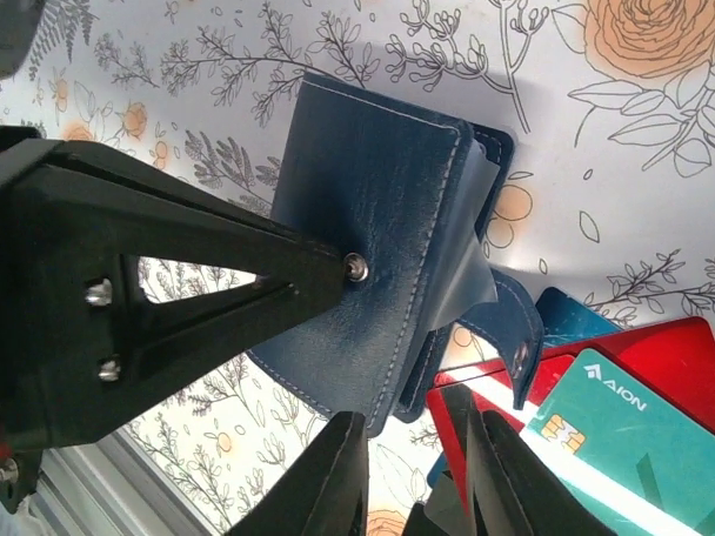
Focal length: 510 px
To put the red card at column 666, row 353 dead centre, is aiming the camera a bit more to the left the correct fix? no
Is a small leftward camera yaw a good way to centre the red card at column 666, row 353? no
